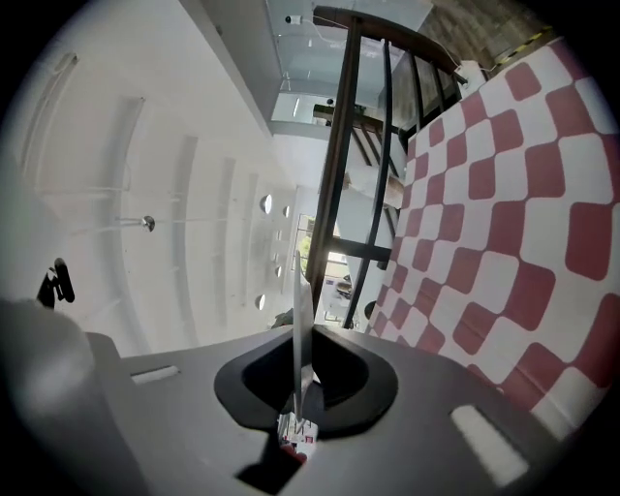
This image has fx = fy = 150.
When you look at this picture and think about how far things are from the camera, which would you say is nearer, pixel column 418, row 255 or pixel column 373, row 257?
pixel column 418, row 255

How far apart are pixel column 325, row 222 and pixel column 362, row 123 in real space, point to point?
roughly 2187 millimeters

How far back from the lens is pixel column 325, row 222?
roughly 537 millimeters

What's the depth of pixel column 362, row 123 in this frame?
roughly 1679 millimeters

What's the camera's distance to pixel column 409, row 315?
roughly 336 millimeters

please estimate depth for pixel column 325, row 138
roughly 2644 millimeters

